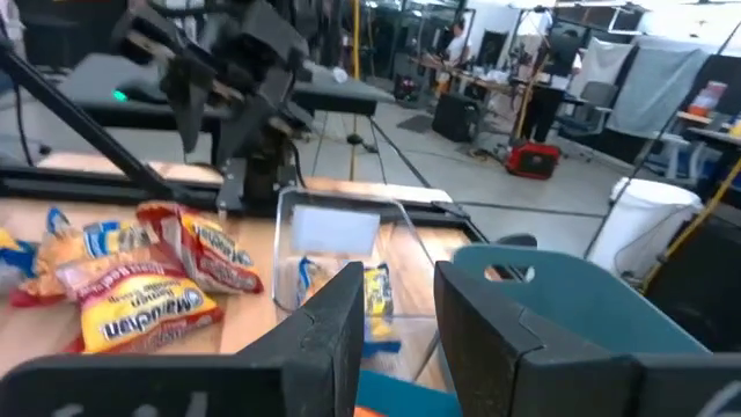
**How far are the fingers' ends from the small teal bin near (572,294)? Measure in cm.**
37.9 cm

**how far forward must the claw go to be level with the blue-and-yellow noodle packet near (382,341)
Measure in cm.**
20.6 cm

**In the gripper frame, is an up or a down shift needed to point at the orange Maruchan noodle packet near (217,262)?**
down

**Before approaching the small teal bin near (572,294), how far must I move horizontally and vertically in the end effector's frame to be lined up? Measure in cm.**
right 21.5 cm / down 17.7 cm

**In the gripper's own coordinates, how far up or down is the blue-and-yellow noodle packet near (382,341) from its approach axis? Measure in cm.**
down 19.7 cm

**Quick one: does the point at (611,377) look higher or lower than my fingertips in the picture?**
lower

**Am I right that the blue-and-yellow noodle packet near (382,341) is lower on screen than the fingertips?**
yes

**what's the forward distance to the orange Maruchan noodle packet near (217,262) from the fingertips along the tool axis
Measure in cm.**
25.0 cm

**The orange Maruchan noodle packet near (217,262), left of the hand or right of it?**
left

